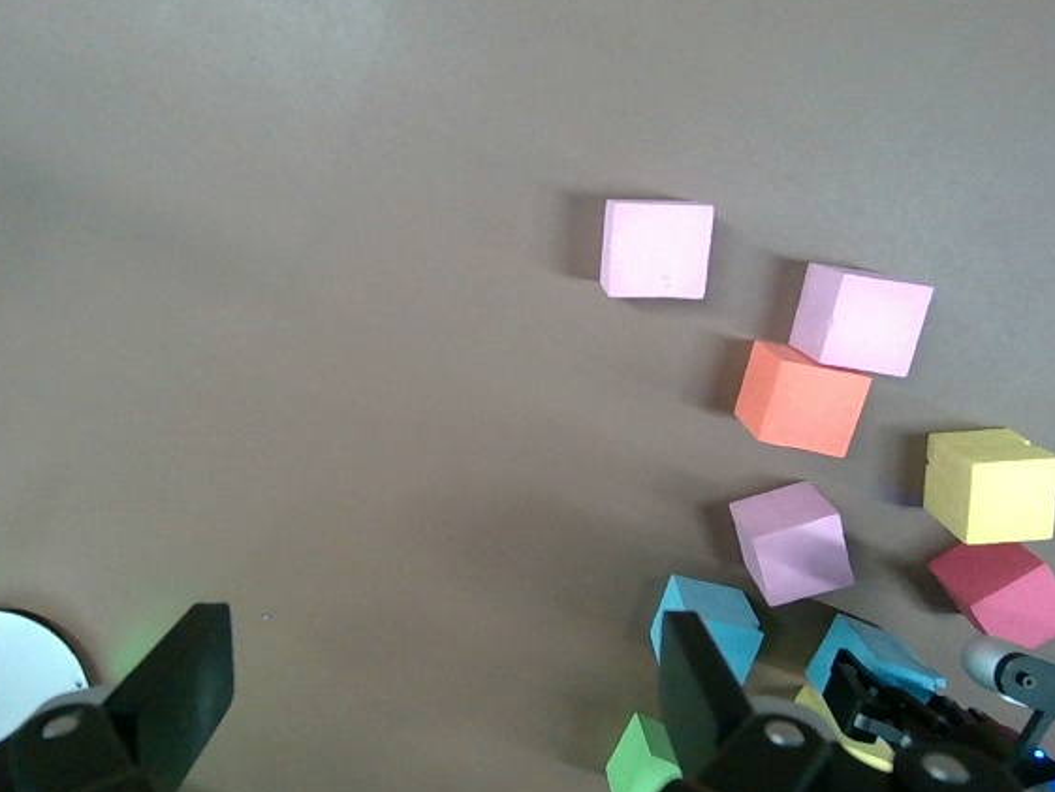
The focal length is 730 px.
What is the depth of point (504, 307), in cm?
54.4
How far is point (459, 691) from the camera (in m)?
0.635
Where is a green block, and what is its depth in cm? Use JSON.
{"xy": [644, 764], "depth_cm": 58.2}
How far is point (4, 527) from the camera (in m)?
0.611
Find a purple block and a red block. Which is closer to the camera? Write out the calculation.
Purple block: pixel (860, 318), depth: about 47.5 cm
Red block: pixel (1010, 595), depth: about 52.5 cm
Comparison: 47.5 < 52.5
Closer to the camera: purple block
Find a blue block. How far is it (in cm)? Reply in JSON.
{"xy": [873, 638], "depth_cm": 53.8}
